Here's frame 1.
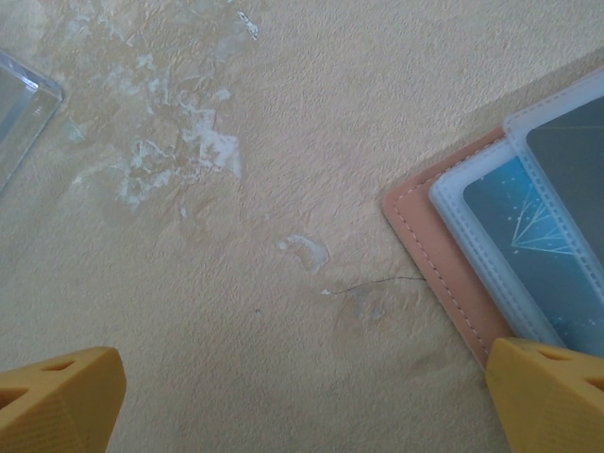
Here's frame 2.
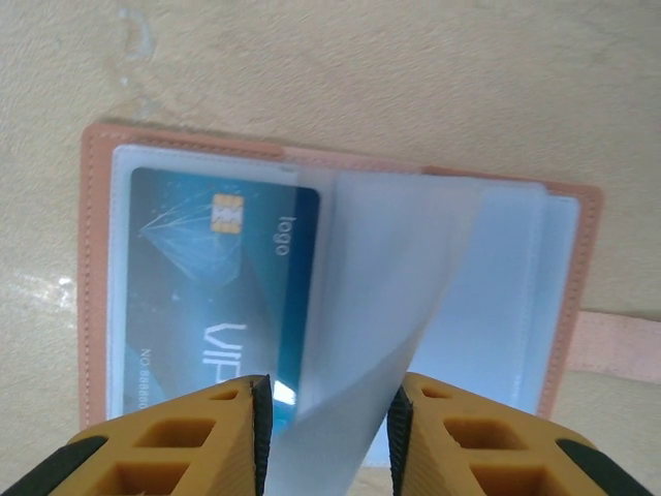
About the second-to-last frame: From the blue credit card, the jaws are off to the left as seen in the photo.
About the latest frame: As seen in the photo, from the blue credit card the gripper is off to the right.
